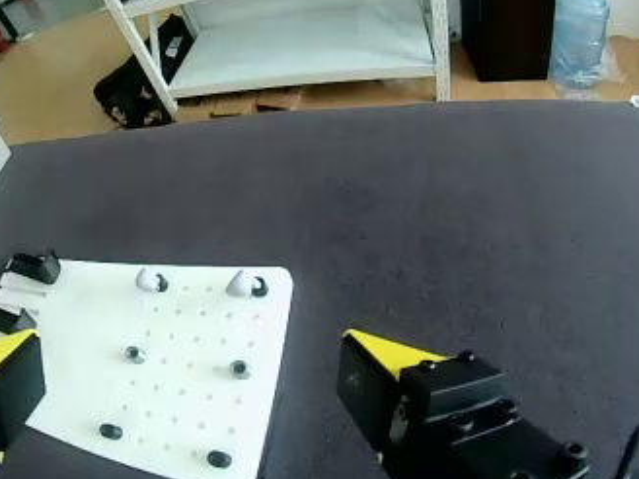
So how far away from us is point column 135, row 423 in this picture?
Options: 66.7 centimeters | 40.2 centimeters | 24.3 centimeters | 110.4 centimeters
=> 24.3 centimeters
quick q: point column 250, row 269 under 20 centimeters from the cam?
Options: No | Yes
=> No
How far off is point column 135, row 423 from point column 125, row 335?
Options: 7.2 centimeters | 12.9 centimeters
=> 7.2 centimeters
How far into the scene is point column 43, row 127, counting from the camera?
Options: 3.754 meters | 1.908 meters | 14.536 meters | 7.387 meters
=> 1.908 meters
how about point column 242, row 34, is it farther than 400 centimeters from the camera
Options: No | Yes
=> No
